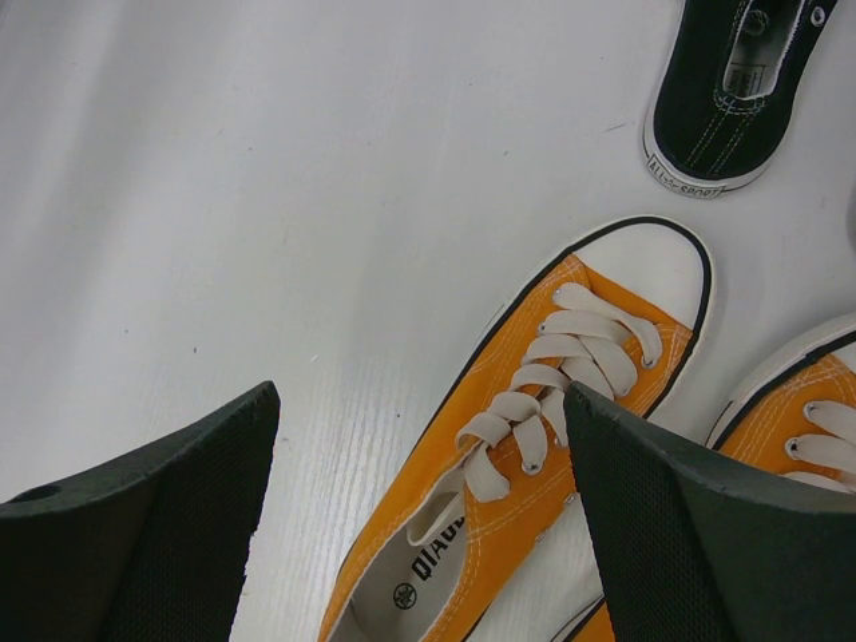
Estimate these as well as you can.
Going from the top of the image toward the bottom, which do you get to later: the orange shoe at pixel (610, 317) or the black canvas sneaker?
the orange shoe
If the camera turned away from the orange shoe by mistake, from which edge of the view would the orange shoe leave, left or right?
right
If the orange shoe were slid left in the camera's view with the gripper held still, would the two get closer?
yes
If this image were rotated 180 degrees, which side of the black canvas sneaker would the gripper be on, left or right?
right
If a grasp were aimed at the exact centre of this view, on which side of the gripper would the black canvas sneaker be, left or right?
right
